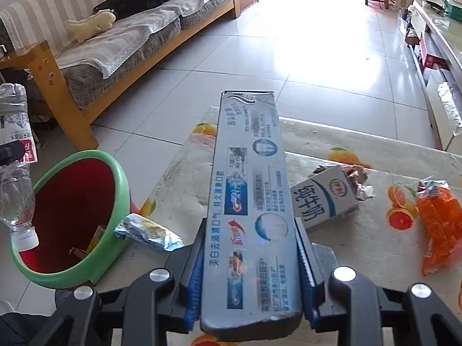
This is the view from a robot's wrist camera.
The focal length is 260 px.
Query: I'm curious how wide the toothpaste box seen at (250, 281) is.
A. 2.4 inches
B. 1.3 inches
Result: B.
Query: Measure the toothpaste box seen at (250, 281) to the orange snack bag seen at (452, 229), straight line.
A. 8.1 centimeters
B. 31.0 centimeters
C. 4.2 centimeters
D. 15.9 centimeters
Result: B.
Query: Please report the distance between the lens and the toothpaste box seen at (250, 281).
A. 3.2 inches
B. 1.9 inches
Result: A.
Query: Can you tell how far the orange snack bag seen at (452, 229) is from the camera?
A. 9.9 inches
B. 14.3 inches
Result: A.
